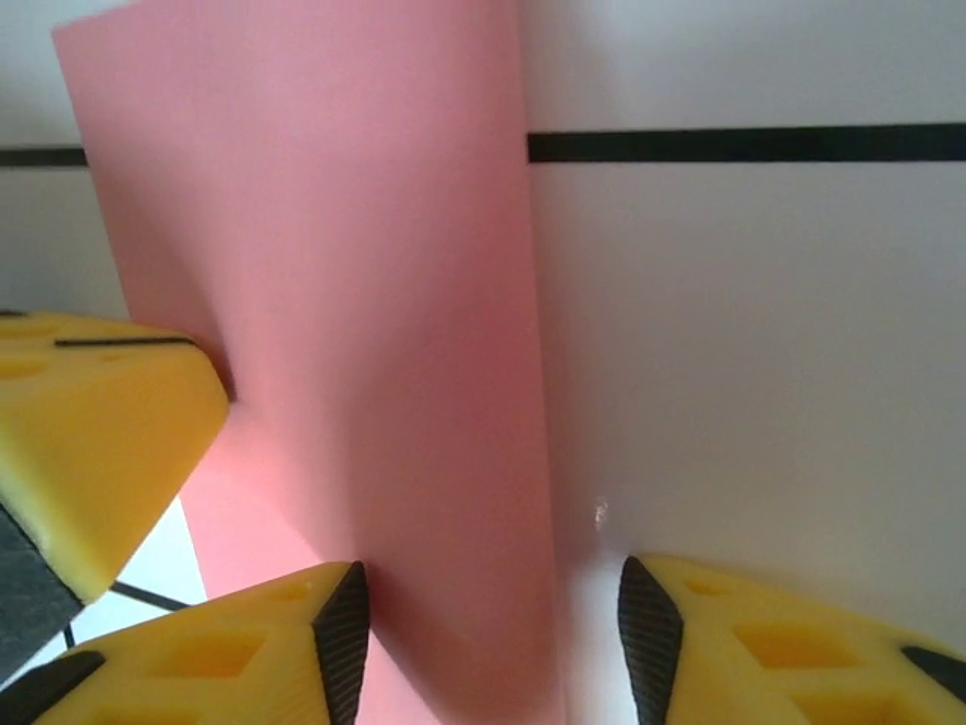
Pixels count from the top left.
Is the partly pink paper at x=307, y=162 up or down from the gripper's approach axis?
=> up
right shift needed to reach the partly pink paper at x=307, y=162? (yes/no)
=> no
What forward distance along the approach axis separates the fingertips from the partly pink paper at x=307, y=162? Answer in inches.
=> 1.2
